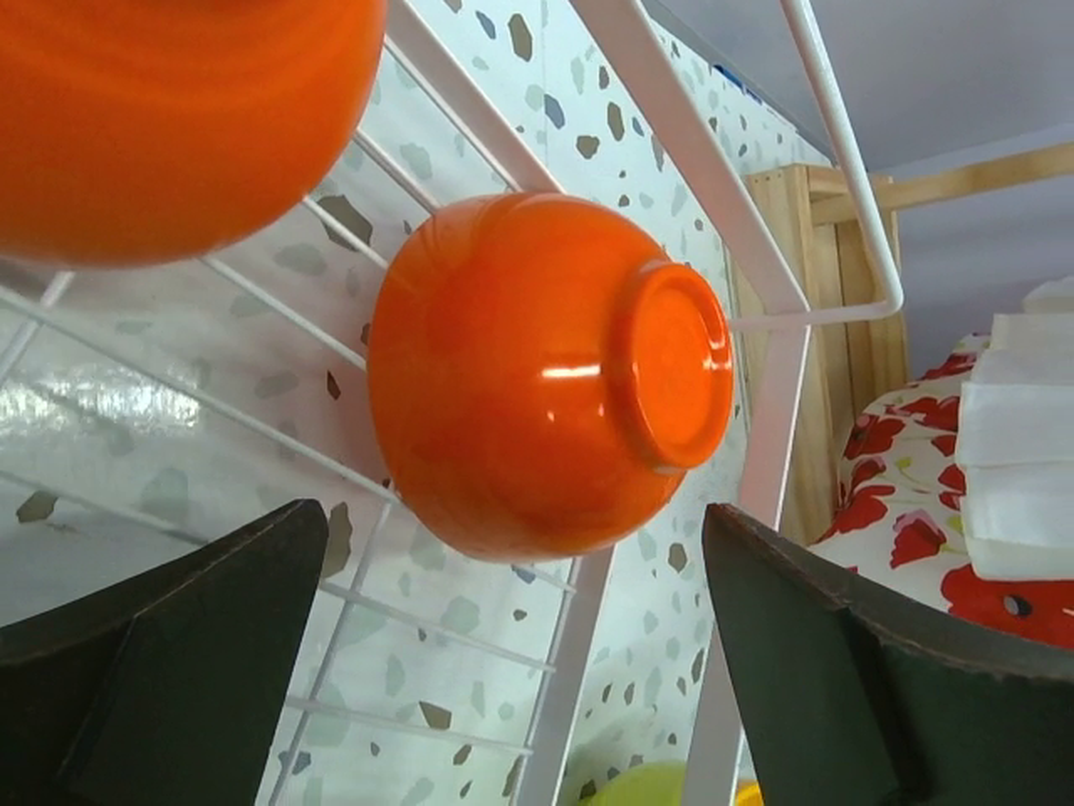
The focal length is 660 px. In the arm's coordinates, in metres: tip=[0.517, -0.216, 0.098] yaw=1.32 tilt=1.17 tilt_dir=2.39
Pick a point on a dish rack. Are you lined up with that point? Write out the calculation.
Dish rack: pixel (188, 412)
Where the gripper would land if lowered straight down: (507, 516)
Offset right in the image ≈ -0.040 m
Offset up in the image ≈ 0.025 m
Image right, in the arm's axes = (cos(yaw), sin(yaw)) = (cos(1.32), sin(1.32)) = (0.248, 0.969)
Image up, in the arm's axes = (-sin(yaw), cos(yaw)) = (-0.969, 0.248)
Move = offset right × image right + offset up × image up = -0.040 × (0.248, 0.969) + 0.025 × (-0.969, 0.248) = (-0.034, -0.033) m
Goal = tip + move = (0.517, -0.216) + (-0.034, -0.033) = (0.483, -0.249) m
Distance to move = √((-0.034)² + (-0.033)²) = 0.047 m
Lined up (within 0.02 m)? 0.047 ≥ 0.02, so no
